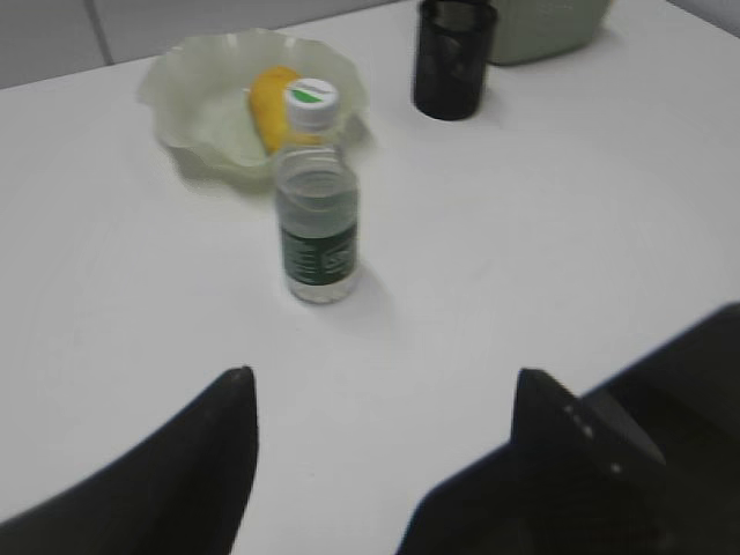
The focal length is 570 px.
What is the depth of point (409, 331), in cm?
42.5
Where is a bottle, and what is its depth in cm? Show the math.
Location: (317, 195)
Edges: (276, 194), (357, 187)
Apparent size = √((357 − 276)² + (194 − 187)²) = 81 px
Actual size ≈ 5.2 cm
Depth = focal length × actual size ÷ apparent size = 570 × 5.2 ÷ 81 = 36.6 cm
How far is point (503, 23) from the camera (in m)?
0.65
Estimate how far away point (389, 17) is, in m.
0.76
